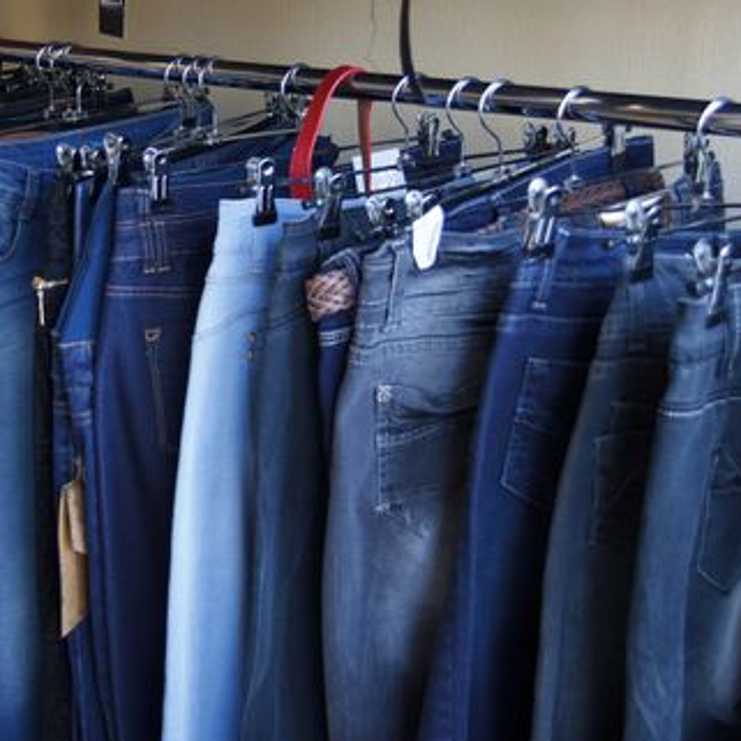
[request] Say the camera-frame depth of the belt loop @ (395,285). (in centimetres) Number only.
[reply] 129
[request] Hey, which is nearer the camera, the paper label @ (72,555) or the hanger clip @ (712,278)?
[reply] hanger clip
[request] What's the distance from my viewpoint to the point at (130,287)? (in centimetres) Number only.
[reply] 153
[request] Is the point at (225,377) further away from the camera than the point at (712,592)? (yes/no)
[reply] Yes.
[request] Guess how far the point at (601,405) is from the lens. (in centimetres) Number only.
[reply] 121
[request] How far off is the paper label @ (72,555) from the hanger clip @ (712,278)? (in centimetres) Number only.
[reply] 73
